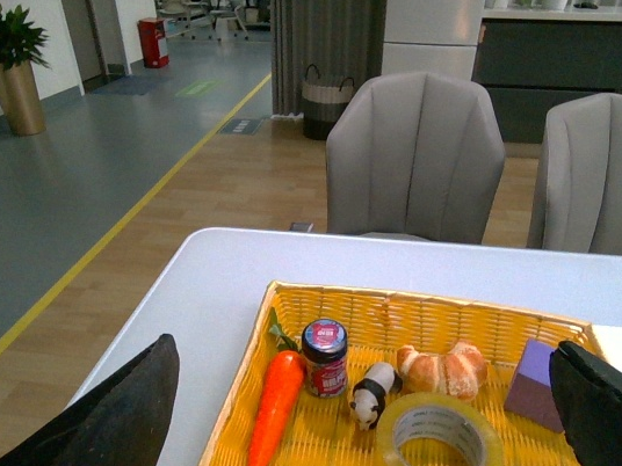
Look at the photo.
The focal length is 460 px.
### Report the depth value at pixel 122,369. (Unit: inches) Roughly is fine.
3 inches.

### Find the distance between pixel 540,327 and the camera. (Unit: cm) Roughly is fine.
54 centimeters.

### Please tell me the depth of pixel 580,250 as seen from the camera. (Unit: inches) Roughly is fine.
40 inches.

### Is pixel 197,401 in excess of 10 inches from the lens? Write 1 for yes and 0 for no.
1

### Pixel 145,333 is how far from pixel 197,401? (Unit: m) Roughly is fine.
0.16 meters.

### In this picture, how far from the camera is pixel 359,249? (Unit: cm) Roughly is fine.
81 centimeters.

